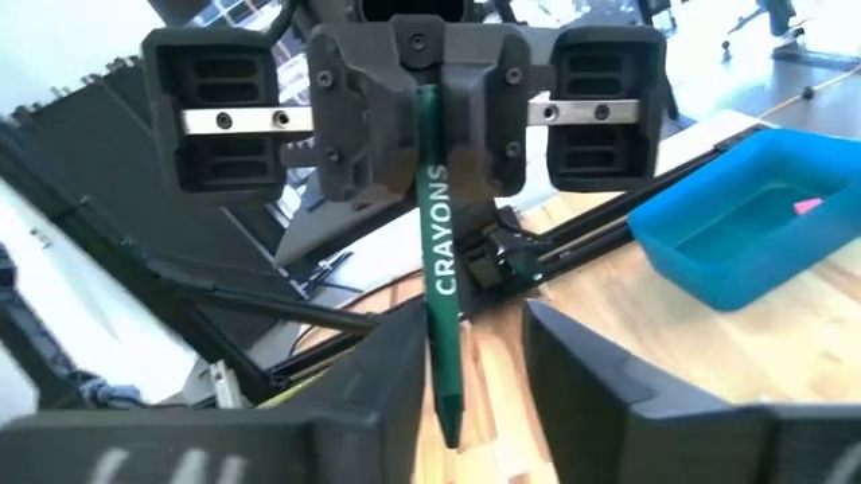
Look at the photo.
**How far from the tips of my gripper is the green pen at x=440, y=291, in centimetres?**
roughly 1.2 cm

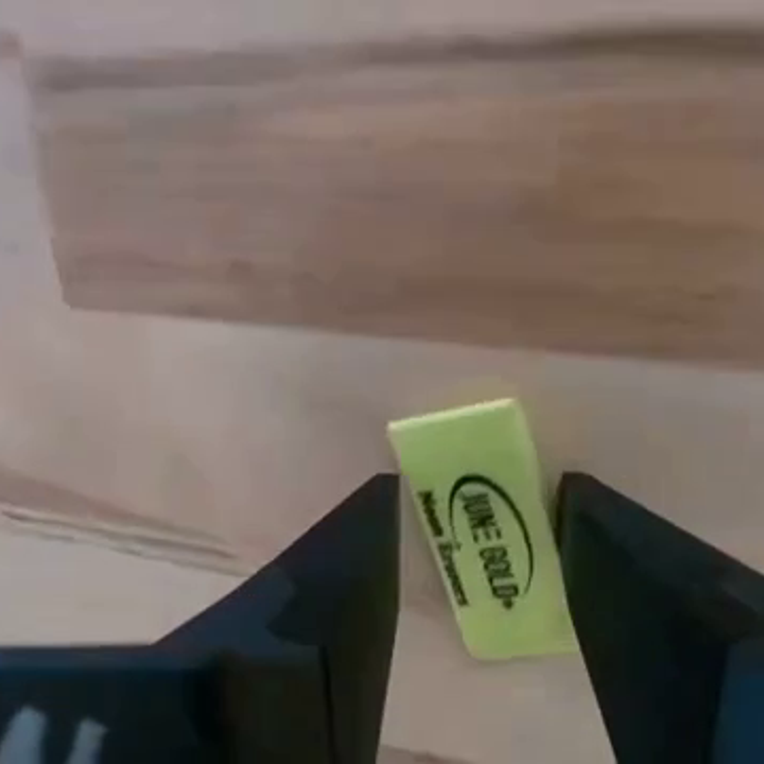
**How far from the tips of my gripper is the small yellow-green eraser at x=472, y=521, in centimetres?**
roughly 0.5 cm

